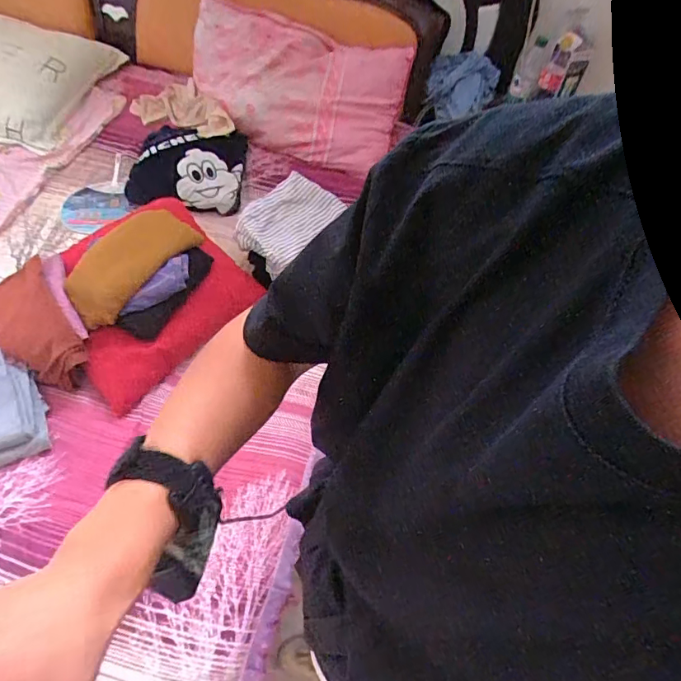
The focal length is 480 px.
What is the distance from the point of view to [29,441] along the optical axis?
927mm

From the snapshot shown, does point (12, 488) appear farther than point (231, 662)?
Yes

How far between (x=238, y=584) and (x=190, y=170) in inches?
38.68

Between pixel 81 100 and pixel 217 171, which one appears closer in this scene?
pixel 217 171

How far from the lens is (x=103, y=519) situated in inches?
10.84

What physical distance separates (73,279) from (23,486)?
412mm

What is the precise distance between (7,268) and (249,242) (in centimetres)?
64.0

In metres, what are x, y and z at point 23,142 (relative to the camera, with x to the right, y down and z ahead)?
(-0.945, -0.591, 1.441)

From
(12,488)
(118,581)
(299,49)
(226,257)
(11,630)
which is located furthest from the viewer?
(299,49)

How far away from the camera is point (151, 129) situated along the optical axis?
58.29 inches

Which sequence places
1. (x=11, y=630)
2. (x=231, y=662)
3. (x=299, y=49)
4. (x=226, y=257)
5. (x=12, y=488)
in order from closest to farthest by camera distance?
1. (x=11, y=630)
2. (x=231, y=662)
3. (x=12, y=488)
4. (x=226, y=257)
5. (x=299, y=49)

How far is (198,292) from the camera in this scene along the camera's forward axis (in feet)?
3.388

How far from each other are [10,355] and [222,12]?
93.4 centimetres

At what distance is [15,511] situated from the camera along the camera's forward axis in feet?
2.909

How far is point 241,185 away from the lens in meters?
1.302

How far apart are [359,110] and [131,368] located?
2.847ft

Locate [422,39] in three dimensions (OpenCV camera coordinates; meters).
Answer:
(0.216, -0.793, 1.271)

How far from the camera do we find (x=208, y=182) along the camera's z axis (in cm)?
126.4

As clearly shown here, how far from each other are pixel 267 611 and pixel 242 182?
101.9cm

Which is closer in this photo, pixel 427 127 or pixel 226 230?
pixel 427 127

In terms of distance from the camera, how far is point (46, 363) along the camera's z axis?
1012 millimetres

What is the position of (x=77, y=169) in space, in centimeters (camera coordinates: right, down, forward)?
(-75.2, -48.9, 138.0)

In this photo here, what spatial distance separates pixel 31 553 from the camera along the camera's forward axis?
839 mm
